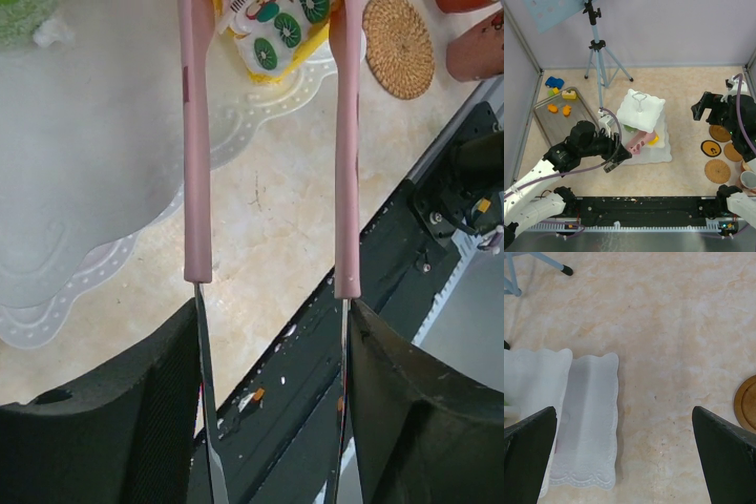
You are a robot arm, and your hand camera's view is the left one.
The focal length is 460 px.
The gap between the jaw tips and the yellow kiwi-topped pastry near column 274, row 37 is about 9.6 centimetres.
